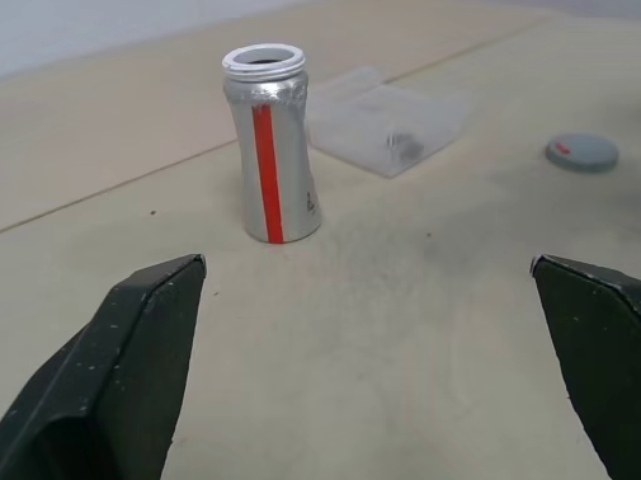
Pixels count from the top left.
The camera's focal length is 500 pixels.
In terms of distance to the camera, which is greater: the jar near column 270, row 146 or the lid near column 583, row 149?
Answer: lid
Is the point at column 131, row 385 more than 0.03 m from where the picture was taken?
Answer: yes
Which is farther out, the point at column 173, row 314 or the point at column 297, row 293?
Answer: point at column 297, row 293
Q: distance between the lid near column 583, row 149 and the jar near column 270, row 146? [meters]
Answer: 0.239
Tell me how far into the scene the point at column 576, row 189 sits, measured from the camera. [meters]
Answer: 0.322
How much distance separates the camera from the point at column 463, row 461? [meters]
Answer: 0.177
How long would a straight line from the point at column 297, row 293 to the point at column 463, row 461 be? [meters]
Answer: 0.117
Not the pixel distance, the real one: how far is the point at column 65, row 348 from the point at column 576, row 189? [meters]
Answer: 0.328
